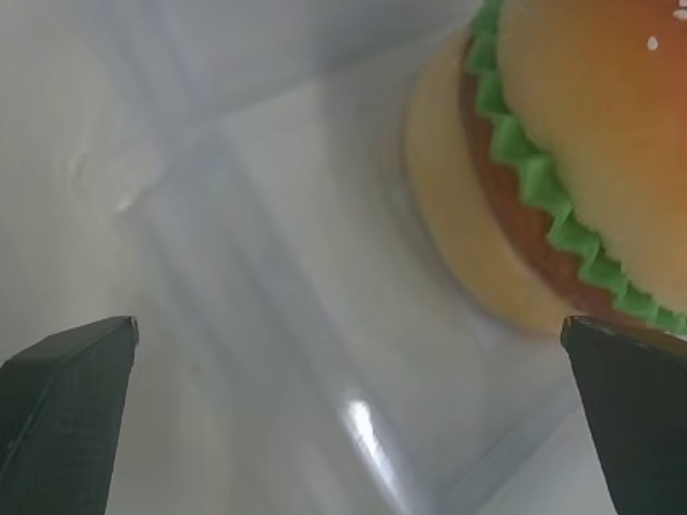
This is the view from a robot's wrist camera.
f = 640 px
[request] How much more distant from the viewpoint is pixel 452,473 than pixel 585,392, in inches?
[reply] 1.7 inches.
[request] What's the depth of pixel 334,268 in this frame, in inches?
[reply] 5.6 inches.
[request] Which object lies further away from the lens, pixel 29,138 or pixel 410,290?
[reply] Pixel 410,290.
